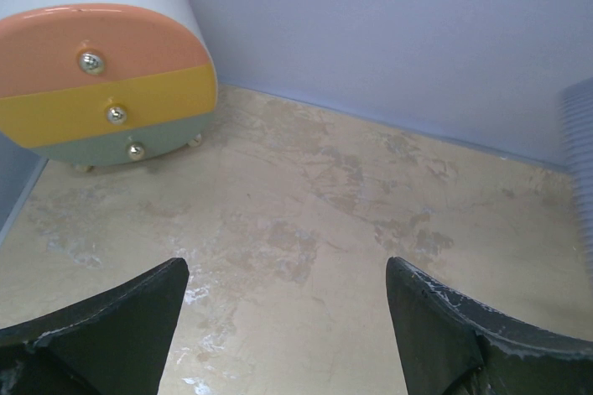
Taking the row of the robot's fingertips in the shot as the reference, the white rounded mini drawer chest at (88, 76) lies above it.
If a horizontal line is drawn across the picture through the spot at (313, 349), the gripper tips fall above it.
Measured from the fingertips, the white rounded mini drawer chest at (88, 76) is 32.0 cm away.
